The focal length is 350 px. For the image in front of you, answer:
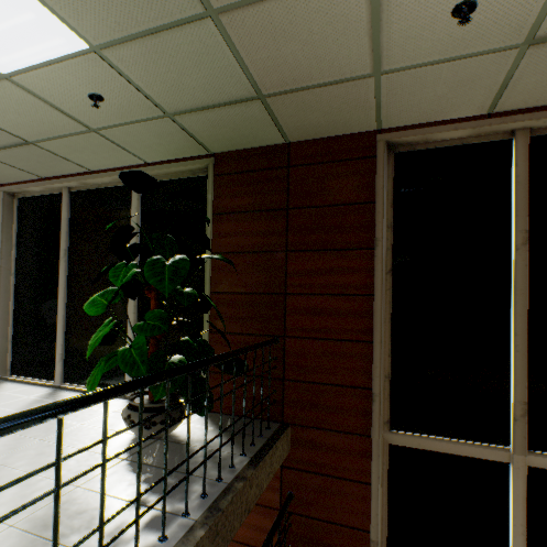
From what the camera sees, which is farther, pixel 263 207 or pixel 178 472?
pixel 263 207

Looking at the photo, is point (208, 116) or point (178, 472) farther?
point (208, 116)

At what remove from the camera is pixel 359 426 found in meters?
3.78

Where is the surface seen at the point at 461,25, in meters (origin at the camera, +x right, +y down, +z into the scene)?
(1.19, -1.58, 2.47)

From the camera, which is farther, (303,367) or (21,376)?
(21,376)

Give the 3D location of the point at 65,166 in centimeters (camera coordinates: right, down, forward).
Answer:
(-303, -154, 498)

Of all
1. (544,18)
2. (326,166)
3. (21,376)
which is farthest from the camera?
(21,376)

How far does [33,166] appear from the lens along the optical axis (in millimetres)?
4975

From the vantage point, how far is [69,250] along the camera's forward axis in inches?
213

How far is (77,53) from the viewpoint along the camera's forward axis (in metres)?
2.75

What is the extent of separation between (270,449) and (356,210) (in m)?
2.64

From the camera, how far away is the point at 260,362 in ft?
13.7

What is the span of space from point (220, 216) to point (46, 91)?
214 centimetres

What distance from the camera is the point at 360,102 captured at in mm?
3477

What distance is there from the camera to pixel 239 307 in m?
4.30

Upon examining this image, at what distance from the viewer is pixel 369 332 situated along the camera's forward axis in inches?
151

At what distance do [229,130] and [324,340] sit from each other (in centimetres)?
256

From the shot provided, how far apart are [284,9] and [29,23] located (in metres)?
1.77

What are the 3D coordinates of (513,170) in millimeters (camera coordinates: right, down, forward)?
(2350, -1005, 3749)

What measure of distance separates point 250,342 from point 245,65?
2827 millimetres

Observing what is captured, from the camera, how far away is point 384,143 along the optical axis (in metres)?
3.97

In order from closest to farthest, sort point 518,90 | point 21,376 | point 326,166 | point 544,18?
point 544,18 → point 518,90 → point 326,166 → point 21,376

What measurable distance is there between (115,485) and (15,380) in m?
4.16
